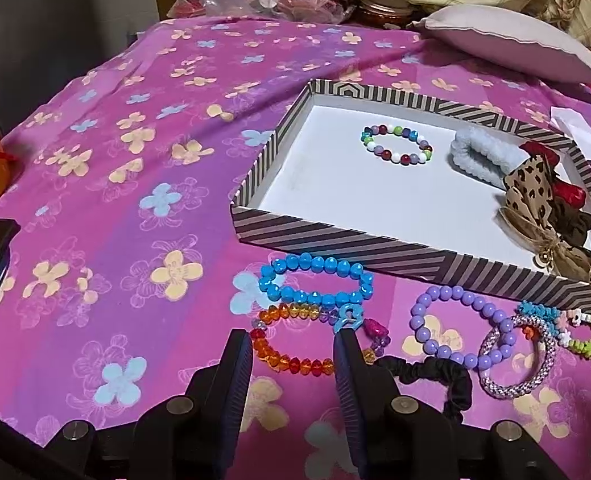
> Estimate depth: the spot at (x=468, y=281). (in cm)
Approx. 22.0 cm.
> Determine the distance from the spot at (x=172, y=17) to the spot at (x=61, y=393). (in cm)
Approx. 102.2 cm.
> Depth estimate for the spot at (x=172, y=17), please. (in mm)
Approx. 835 mm.
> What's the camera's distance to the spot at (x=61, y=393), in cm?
Approx. 18.1 cm.
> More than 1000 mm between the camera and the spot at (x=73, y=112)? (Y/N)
N.
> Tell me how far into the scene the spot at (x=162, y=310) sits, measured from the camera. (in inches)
Approx. 8.9 in.
